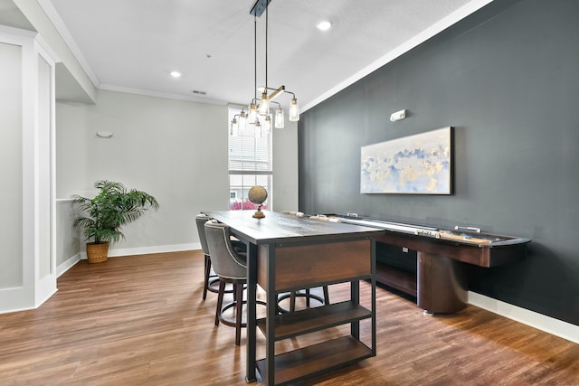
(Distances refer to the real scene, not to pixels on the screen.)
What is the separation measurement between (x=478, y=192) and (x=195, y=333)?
2.92 meters

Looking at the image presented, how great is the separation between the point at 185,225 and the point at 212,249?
141 inches

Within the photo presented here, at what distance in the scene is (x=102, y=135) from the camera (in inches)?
195

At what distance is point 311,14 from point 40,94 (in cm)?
301

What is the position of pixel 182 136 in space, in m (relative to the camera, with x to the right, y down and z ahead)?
(-2.12, -1.13, 5.55)

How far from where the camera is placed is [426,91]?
3.33 meters

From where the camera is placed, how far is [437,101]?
3.20 metres

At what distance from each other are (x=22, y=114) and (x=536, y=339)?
4.98 metres

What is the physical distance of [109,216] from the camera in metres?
4.57

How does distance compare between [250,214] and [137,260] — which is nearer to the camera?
[250,214]

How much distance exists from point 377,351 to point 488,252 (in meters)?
1.14

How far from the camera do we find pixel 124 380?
1.72 metres

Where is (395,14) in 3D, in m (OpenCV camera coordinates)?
(1.13, -1.90, 2.97)

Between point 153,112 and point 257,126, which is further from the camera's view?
point 153,112

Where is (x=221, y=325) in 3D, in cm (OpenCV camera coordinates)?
(-60, 116, 245)

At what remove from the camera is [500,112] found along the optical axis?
2.61 m

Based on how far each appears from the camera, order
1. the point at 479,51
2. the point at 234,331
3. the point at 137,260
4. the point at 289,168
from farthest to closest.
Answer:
1. the point at 289,168
2. the point at 137,260
3. the point at 479,51
4. the point at 234,331

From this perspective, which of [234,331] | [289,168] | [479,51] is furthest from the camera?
[289,168]

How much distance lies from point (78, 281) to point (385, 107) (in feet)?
15.5

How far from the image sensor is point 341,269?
6.01 feet

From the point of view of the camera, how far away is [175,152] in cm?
549

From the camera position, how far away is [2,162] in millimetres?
2701

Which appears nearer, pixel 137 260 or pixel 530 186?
pixel 530 186
